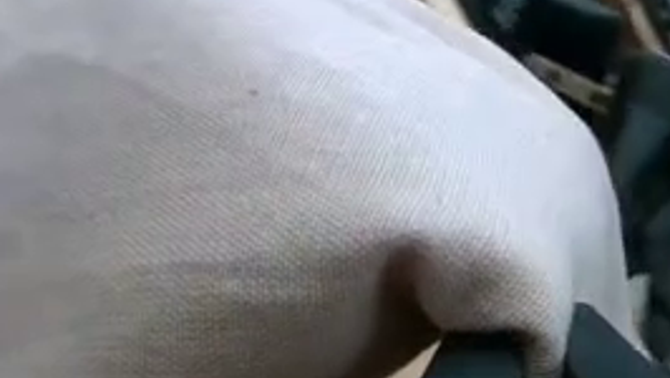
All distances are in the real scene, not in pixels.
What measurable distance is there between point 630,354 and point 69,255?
80 millimetres

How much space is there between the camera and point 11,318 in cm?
12.4

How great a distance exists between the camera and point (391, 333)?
0.358 ft

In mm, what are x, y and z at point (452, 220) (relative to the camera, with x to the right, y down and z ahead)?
(14, 4, 98)

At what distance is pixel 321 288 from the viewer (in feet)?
0.353

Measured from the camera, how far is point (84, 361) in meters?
0.116

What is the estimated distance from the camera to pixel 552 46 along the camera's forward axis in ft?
1.058

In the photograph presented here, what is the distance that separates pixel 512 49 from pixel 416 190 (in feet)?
0.809

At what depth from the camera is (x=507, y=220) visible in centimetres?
9.8

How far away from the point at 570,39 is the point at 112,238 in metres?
0.241

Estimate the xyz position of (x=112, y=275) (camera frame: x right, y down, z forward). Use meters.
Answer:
(-0.030, 0.012, 0.119)

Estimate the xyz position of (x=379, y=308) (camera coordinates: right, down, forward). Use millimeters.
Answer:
(6, 16, 108)

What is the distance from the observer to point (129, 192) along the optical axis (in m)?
0.123

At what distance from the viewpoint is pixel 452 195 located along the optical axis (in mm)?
101

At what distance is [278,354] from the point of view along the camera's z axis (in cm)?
11.1
